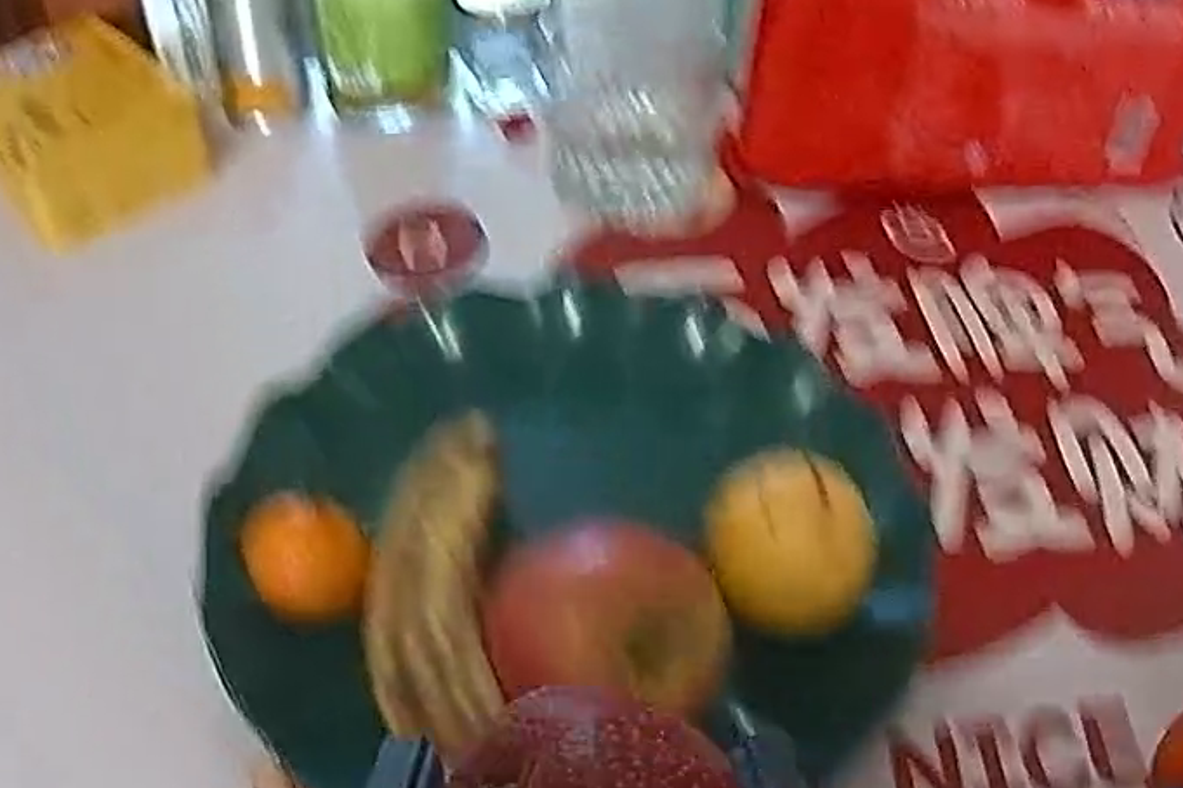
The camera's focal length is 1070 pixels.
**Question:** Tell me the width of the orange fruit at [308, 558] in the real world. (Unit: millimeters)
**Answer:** approximately 40mm

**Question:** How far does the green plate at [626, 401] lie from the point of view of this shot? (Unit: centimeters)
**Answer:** approximately 41cm

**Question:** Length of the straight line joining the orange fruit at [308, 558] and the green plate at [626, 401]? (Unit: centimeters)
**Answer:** approximately 14cm

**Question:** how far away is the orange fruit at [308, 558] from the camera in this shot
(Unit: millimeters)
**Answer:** approximately 323mm

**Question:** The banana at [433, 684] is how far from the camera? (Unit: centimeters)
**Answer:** approximately 29cm

